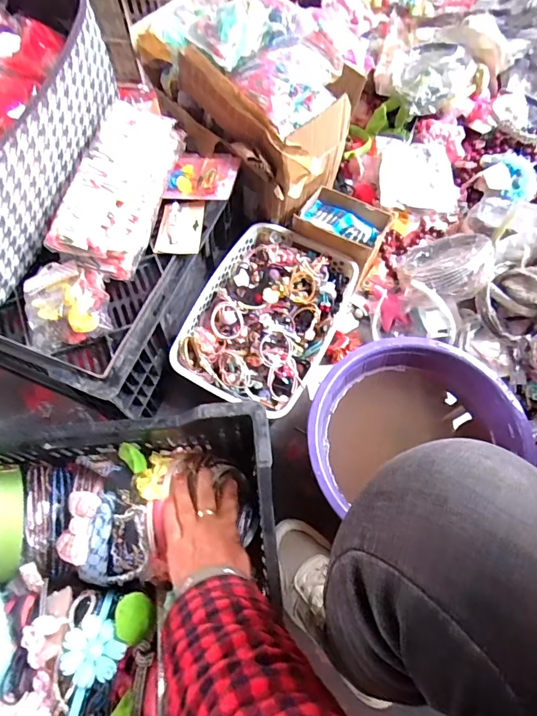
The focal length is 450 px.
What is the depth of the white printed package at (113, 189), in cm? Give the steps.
Edge pixels: (152, 112), (83, 263)
Real size: about 21.2 cm
Size in pixels = sqrt((152 - 83)^2 + (263 - 112)^2) = 166 px
Distance = focal length * real size / size in pixels = 450 * 21.2 / 166 = 57.5 cm
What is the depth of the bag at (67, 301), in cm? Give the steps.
Edge pixels: (51, 262), (51, 354)
Real size: about 11.1 cm
Size in pixels = 354 - 262 = 92 px
Distance = focal length * real size / size in pixels = 450 * 11.1 / 92 = 54.3 cm
